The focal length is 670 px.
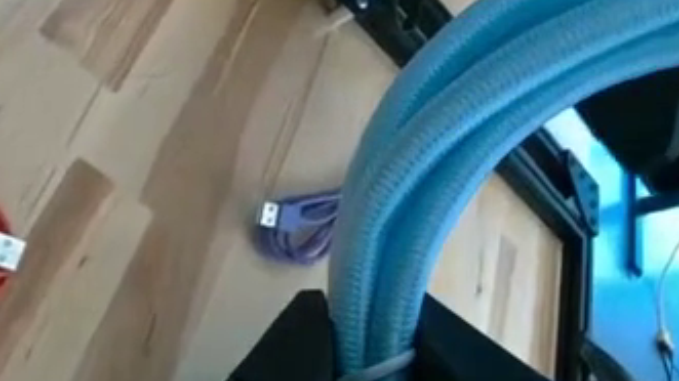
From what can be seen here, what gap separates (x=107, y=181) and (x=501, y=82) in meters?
0.239

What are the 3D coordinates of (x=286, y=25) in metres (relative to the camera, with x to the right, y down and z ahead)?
(-0.033, -0.102, 0.412)

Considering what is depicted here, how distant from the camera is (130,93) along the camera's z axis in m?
0.314

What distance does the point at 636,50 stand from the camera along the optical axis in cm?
9.2

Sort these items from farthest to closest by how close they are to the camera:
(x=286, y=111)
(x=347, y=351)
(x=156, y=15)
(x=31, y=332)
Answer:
1. (x=286, y=111)
2. (x=156, y=15)
3. (x=31, y=332)
4. (x=347, y=351)

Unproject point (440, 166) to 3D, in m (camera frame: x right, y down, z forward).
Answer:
(0.014, -0.003, 0.093)

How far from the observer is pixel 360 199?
90 mm

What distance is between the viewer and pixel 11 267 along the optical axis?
23.7 centimetres

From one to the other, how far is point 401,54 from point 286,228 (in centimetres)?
19.3

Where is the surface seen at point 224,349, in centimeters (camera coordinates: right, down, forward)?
(-5.5, 7.6, 31.4)

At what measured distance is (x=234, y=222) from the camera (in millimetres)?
340

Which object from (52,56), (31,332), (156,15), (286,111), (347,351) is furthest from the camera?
(286,111)

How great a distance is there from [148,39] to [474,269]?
284 millimetres

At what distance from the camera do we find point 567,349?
0.541 metres

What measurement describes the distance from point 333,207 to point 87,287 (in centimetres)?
15.5

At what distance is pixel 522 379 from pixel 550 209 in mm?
532

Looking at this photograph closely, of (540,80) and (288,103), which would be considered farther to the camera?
(288,103)

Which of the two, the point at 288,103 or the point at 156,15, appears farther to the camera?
the point at 288,103

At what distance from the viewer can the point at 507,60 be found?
0.089 meters

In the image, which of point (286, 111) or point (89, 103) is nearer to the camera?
point (89, 103)

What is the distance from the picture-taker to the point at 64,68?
0.292 meters

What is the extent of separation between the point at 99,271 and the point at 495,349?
9.09 inches

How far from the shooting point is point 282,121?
386mm
